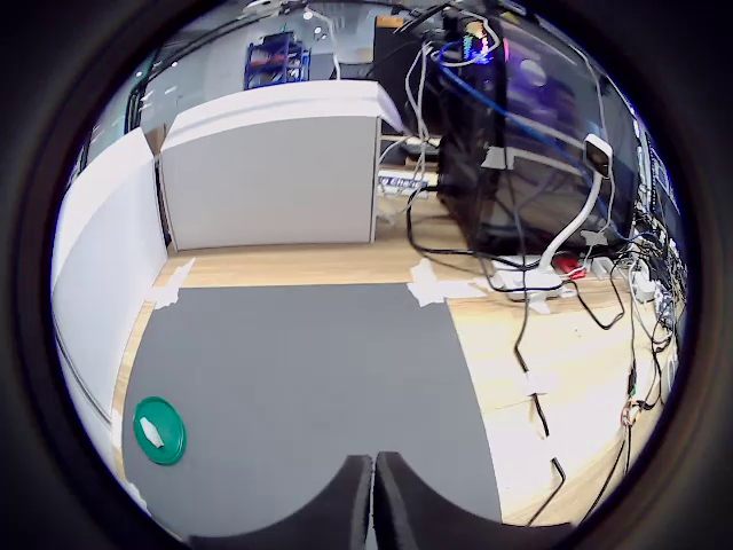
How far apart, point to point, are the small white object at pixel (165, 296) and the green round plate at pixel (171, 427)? approx. 223 mm
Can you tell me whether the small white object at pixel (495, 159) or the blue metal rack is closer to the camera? the small white object
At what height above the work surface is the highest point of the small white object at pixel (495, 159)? approx. 170 mm
